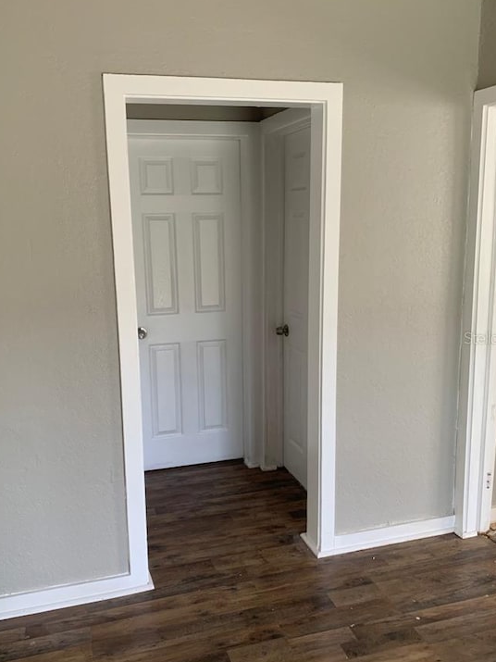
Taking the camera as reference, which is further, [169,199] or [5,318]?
[169,199]

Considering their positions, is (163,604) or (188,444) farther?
(188,444)

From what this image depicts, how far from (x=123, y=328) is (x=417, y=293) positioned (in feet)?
4.23

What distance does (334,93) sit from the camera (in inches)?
95.7

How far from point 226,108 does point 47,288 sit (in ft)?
5.54

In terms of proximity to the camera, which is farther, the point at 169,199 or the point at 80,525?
the point at 169,199

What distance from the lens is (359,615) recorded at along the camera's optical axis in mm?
2382

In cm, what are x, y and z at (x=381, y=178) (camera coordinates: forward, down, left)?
(257, -64, -56)

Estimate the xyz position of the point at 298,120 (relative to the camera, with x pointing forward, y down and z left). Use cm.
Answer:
(300, -103, -25)

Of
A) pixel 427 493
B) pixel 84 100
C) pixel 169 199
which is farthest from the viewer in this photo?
pixel 169 199

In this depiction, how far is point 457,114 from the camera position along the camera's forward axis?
2632 millimetres

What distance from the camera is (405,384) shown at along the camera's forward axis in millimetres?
2778

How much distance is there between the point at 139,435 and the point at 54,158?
1.10 meters

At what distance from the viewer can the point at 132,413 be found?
7.90 ft

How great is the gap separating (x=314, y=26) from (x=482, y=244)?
45.3 inches

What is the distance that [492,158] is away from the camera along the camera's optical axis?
2.64m

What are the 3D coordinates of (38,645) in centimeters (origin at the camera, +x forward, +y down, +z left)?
(223, 116, 77)

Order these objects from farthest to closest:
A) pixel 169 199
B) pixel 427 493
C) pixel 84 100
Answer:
pixel 169 199 > pixel 427 493 > pixel 84 100

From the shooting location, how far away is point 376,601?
2462 mm

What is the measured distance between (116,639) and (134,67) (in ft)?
6.88

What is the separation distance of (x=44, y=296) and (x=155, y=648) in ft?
4.42

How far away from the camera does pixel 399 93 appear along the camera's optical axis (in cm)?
253

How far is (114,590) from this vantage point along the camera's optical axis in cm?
251
